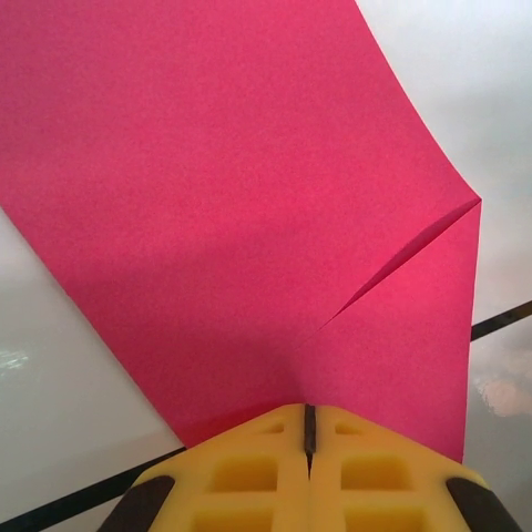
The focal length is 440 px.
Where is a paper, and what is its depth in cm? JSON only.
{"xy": [223, 172], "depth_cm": 9.5}
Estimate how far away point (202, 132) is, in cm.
9.4
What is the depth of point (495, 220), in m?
0.128
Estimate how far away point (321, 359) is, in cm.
10.0
